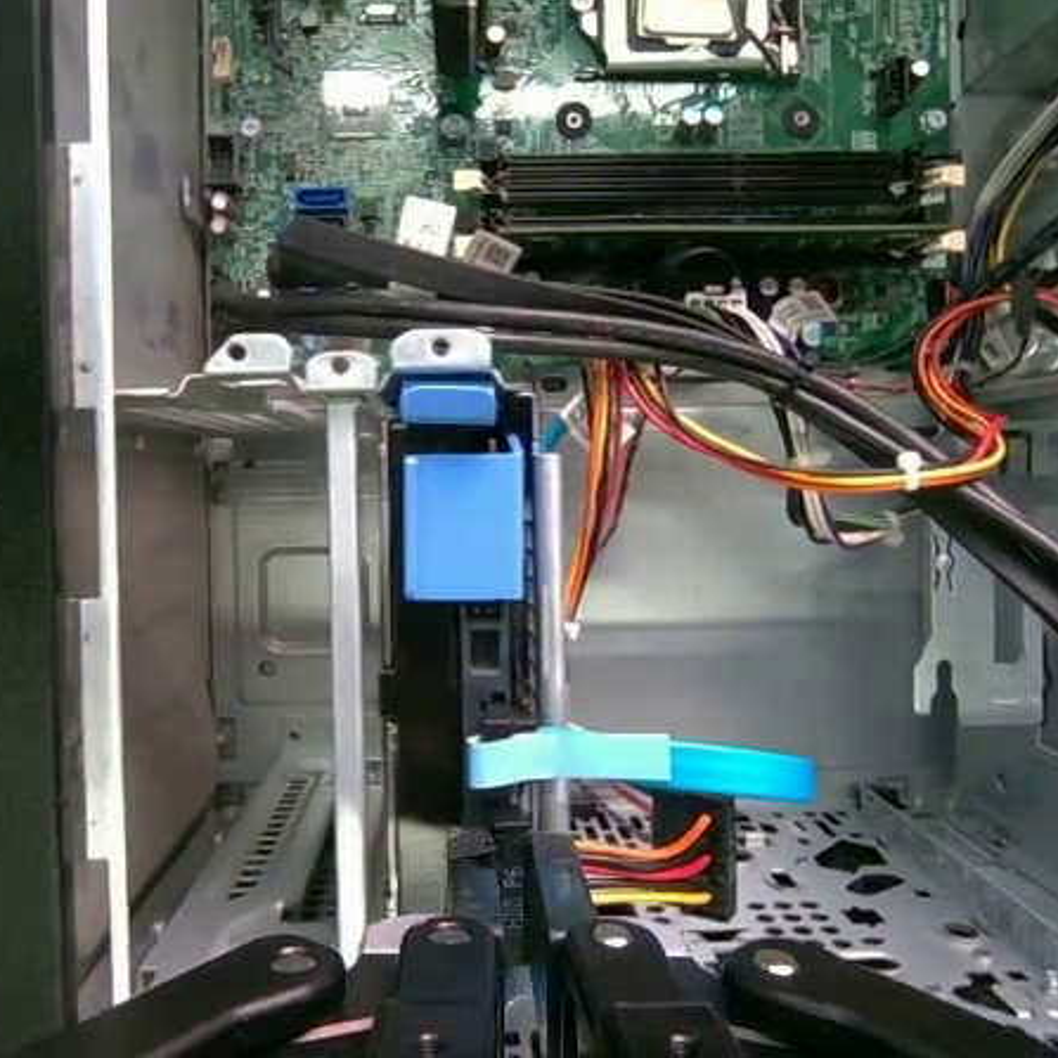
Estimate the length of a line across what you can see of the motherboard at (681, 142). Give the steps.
True size ≈ 24.5 cm
Edges: (207, 142), (950, 142)
Apparent size = 950 − 207 = 743 px
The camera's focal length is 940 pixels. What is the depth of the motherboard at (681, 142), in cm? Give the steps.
Distance from the camera = focal length × true size ÷ apparent size = 940 × 24.5 ÷ 743 = 31.0 cm
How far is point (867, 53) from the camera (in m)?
0.308
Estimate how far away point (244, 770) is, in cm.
32.1
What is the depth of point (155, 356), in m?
0.257
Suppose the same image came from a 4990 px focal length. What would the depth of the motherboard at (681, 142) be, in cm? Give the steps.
Distance from the camera = focal length × true size ÷ apparent size = 4990 × 24.5 ÷ 743 = 164.5 cm
